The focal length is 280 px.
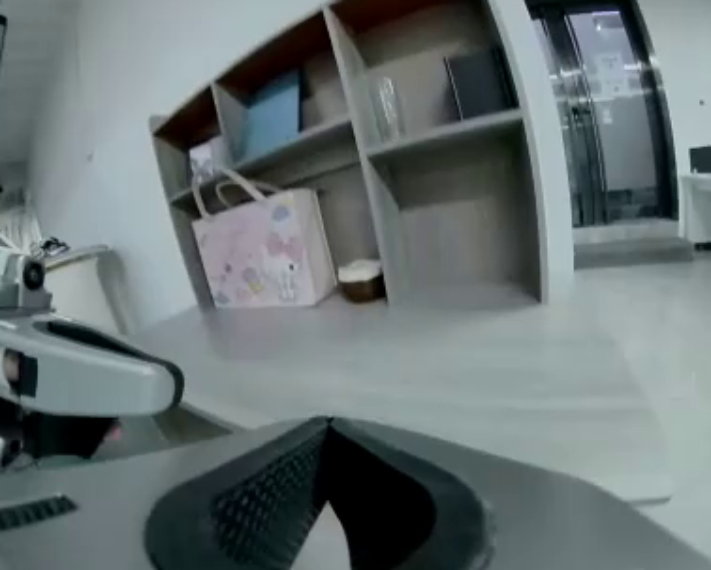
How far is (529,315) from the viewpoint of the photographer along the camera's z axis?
381mm

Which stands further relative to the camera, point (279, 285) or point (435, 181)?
point (279, 285)

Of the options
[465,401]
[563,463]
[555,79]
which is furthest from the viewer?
[555,79]

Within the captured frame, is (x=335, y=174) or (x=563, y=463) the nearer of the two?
(x=563, y=463)

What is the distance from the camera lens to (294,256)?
23.72 inches

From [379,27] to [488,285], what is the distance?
560mm

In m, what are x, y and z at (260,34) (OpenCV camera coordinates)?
(-0.230, -0.635, 0.552)

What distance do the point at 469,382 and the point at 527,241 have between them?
0.313 m

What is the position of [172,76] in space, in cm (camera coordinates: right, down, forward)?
(-61.1, -71.5, 71.7)

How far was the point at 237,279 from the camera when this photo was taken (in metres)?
0.691

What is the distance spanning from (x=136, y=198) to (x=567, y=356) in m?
1.485

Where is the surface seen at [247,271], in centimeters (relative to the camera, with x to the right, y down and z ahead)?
(-26.7, -3.3, 66.9)

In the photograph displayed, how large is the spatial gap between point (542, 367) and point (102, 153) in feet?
6.112

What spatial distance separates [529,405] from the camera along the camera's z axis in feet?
0.755

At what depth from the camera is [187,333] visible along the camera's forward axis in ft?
1.960

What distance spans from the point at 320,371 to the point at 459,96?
0.462m

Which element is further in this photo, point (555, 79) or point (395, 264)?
point (555, 79)

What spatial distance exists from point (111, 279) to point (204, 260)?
1272 millimetres

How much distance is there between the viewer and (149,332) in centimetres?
66.7

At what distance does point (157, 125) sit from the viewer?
64.8cm

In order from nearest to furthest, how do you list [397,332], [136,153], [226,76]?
1. [397,332]
2. [226,76]
3. [136,153]

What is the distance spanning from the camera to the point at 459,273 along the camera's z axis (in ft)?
1.859

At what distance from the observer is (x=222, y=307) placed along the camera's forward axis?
2.448 feet
